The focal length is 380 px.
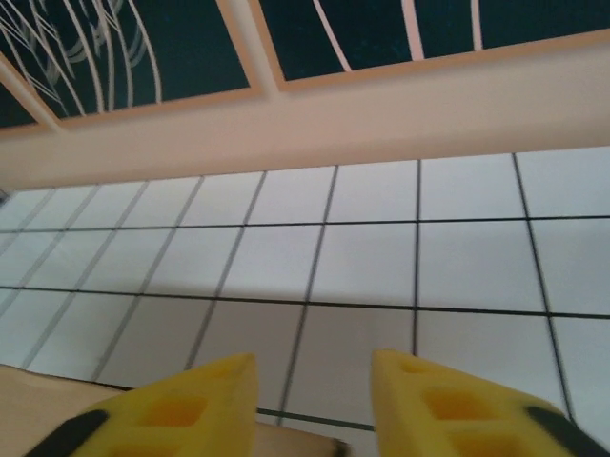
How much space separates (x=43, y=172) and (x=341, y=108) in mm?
526

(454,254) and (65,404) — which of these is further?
(454,254)

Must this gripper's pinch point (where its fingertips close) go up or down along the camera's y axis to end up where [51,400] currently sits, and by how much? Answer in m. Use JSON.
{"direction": "down", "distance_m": 0.043}

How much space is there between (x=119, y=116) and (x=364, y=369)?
0.45 m

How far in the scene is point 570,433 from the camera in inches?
2.19

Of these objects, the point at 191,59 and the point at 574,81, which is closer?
the point at 574,81

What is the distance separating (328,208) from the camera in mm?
432

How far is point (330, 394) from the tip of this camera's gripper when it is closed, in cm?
22.3

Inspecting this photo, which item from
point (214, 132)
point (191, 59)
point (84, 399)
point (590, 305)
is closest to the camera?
point (84, 399)

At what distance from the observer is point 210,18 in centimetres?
38.3

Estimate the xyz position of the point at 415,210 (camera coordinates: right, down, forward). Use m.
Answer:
(0.115, -0.023, 0.394)

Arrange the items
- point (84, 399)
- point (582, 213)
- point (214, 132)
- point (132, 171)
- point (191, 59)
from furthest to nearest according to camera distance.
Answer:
point (132, 171)
point (214, 132)
point (191, 59)
point (582, 213)
point (84, 399)

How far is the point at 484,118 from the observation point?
0.40 metres

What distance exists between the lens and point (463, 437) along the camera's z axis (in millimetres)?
57

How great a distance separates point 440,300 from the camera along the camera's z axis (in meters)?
0.32

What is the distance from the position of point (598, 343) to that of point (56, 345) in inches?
19.80

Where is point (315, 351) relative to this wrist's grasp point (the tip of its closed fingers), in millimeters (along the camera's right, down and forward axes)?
(8, 68, 229)

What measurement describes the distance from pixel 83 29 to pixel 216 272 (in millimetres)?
313

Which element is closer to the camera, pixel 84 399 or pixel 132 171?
pixel 84 399

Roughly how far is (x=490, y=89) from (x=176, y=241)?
0.39 metres

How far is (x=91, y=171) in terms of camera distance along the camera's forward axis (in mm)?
602

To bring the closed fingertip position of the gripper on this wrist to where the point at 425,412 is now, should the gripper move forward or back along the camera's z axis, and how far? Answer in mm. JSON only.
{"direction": "back", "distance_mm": 30}

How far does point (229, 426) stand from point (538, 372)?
27.9 centimetres

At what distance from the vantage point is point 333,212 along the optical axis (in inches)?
16.70

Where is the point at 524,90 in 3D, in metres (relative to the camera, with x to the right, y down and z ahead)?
(0.221, -0.142, 0.374)

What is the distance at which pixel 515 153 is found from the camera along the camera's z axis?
409 mm

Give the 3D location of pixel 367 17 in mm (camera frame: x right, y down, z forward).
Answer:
(59, -204, 354)
